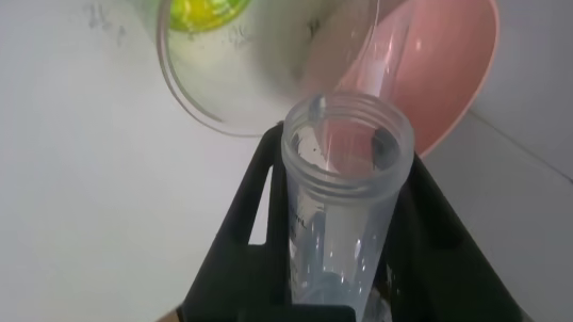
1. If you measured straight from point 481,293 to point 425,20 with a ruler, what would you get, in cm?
22.4
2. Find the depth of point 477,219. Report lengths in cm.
53.9
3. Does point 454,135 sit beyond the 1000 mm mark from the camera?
No
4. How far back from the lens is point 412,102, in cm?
29.6
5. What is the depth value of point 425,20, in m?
0.240
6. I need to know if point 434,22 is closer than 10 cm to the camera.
No
